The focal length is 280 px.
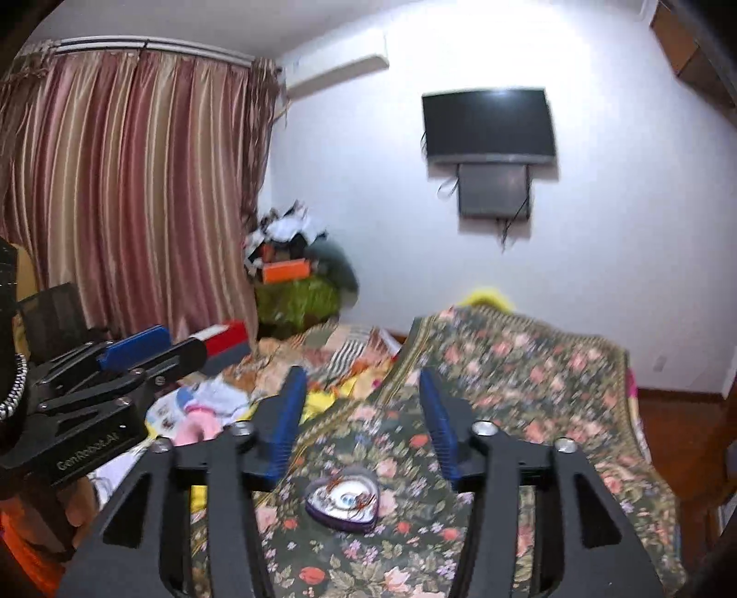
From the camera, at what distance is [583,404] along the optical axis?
0.55 meters

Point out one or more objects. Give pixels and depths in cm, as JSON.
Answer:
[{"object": "floral spread", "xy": [506, 390], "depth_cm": 61.1}]

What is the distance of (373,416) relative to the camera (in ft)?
1.60

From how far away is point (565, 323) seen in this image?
50.82 inches

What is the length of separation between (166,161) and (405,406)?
6.344 ft

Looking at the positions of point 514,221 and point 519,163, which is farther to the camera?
point 514,221

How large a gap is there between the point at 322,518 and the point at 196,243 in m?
1.82

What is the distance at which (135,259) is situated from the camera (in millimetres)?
1272

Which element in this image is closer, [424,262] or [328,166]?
[424,262]

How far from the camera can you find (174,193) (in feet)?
4.80

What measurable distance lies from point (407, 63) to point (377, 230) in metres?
1.19

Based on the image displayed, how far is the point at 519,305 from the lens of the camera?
1.43m

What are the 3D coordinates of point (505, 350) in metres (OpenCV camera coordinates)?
(0.441, 0.140, 0.774)

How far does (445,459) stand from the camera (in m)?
0.07

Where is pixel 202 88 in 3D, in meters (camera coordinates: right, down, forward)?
(-1.151, -1.592, 1.394)

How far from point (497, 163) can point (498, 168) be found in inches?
1.23

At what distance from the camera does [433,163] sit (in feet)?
4.82

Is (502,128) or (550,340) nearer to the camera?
(550,340)
